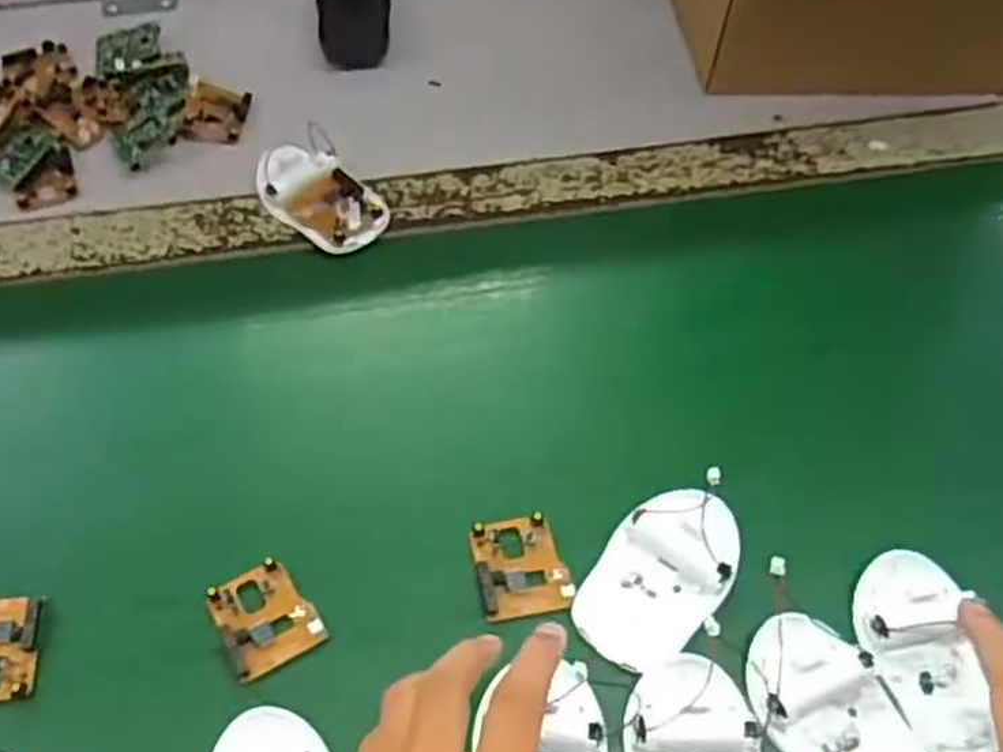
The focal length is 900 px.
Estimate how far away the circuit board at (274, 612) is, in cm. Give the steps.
Edges: (240, 574), (287, 663)
Actual size: about 4.9 cm
Size in pixels = sqrt((287 - 240)^2 + (663 - 574)^2) = 101 px
Distance = focal length * actual size / size in pixels = 900 * 4.9 / 101 = 43.7 cm
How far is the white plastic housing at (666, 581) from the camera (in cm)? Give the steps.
Edges: (725, 502), (594, 650)
Actual size: about 9.5 cm
Size in pixels = sqrt((725 - 594)^2 + (650 - 502)^2) = 198 px
Distance = focal length * actual size / size in pixels = 900 * 9.5 / 198 = 43.2 cm
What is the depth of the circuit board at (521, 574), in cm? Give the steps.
Edges: (514, 517), (532, 617)
Actual size: about 5.0 cm
Size in pixels = sqrt((532 - 514)^2 + (617 - 517)^2) = 102 px
Distance = focal length * actual size / size in pixels = 900 * 5.0 / 102 = 44.1 cm
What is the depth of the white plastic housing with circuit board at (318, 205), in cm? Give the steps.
Edges: (261, 157), (379, 238)
Actual size: about 9.1 cm
Size in pixels = sqrt((379 - 261)^2 + (238 - 157)^2) = 143 px
Distance = focal length * actual size / size in pixels = 900 * 9.1 / 143 = 57.3 cm
